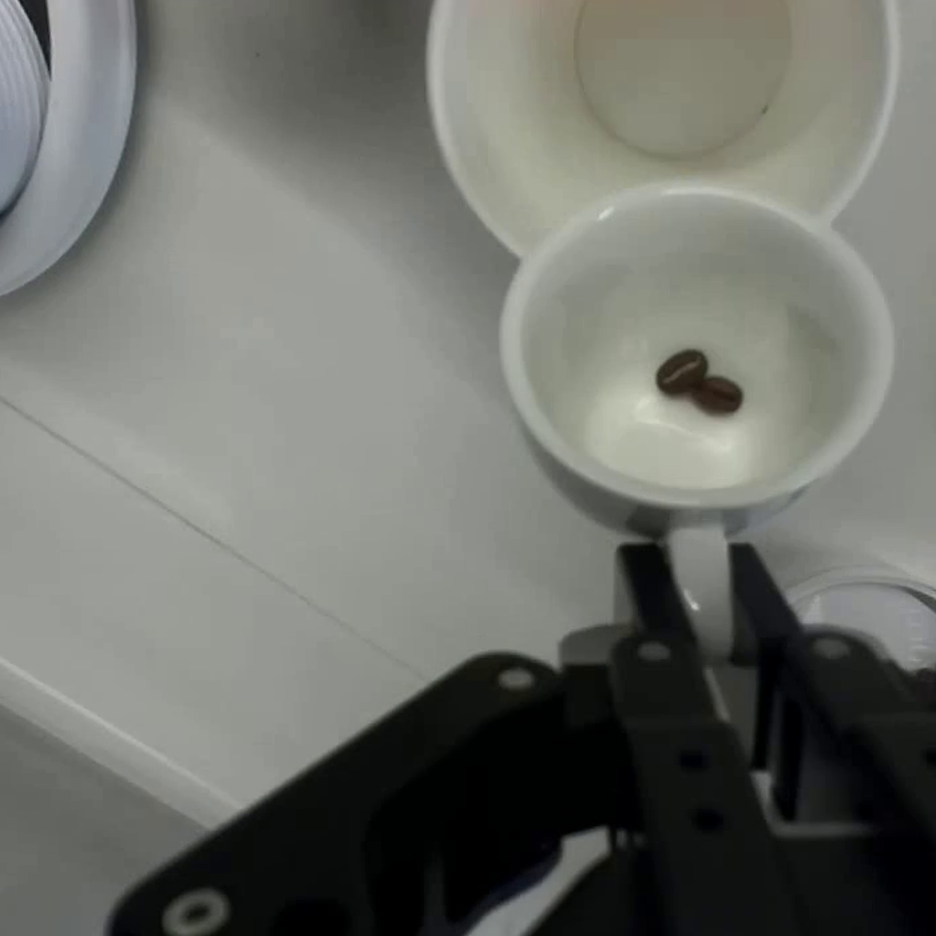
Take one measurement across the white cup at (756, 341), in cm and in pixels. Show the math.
Real size: about 6.2 cm
Edge pixels: (575, 500), (857, 253)
Apparent size = sqrt((857 - 575)^2 + (500 - 253)^2) = 375 px
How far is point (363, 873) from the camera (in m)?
0.090
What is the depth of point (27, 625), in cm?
42.1
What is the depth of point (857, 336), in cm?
16.2
